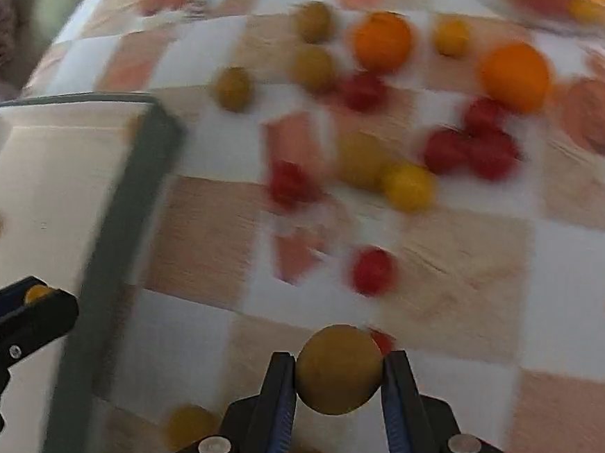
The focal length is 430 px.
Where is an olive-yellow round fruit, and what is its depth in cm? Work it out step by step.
Pixel: (338, 370)
Edge pixels: (339, 324), (339, 415)
Size in pixels = 415 − 324 = 91 px
Actual size ≈ 2.5 cm
Depth = focal length × actual size ÷ size in pixels = 430 × 2.5 ÷ 91 = 11.8 cm
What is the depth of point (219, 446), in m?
0.074
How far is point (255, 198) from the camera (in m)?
0.214
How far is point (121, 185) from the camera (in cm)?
19.6
